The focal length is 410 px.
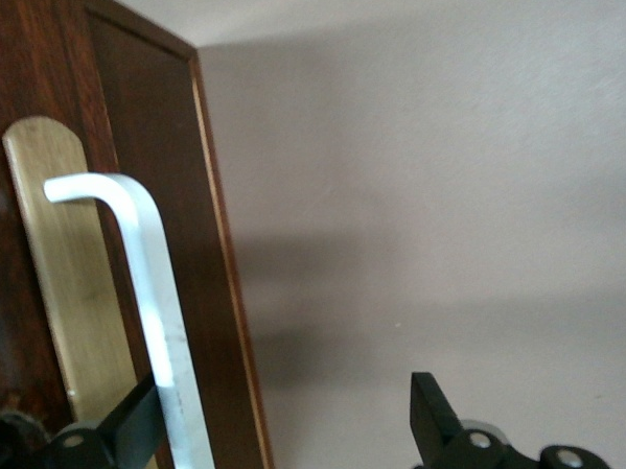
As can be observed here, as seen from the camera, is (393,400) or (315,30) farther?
(393,400)

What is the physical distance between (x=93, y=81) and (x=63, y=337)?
0.100 meters

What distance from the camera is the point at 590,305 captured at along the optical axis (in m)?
0.236

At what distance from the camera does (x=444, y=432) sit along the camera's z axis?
11.2 centimetres

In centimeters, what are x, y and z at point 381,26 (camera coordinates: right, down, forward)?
(4.1, -12.5, 24.4)

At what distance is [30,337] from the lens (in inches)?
4.91

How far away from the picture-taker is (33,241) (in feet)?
0.416

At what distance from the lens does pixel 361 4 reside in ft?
0.802

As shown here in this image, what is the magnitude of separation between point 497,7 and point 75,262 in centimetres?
24.7

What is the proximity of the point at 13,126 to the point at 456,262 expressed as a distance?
0.749ft

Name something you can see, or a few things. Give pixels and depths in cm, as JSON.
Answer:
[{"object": "brass plate", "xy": [58, 279], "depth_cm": 13.1}, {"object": "handle bar", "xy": [152, 288], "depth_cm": 12.1}]

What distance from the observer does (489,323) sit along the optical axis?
9.94 inches

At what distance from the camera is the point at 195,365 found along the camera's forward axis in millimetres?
230

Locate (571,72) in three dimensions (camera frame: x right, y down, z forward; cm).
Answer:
(14.3, -9.0, 22.3)

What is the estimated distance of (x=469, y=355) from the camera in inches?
10.17

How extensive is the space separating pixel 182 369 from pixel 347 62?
8.03 inches

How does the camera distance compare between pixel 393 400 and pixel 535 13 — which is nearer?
pixel 535 13
